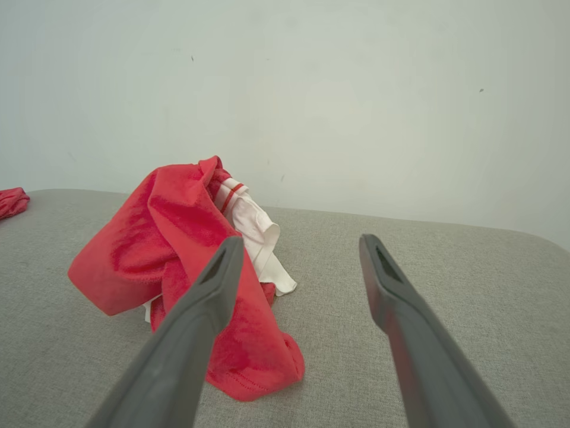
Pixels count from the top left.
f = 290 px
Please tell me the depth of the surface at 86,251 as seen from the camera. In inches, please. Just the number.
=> 8.7
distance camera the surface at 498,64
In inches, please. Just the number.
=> 19.4
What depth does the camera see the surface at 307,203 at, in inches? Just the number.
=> 27.0
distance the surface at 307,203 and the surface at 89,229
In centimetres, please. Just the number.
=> 41.9
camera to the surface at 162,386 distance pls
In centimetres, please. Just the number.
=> 5.8
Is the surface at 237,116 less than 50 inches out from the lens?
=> yes
